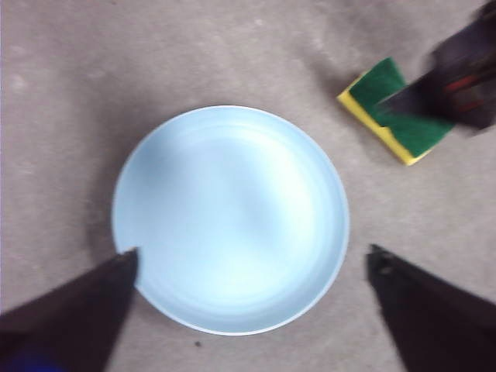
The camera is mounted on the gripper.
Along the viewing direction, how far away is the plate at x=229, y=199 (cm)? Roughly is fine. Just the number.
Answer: 33
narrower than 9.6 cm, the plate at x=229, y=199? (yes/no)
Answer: No
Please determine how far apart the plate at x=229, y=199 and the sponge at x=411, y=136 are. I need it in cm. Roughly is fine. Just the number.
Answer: 19
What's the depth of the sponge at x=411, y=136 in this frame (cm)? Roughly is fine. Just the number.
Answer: 35
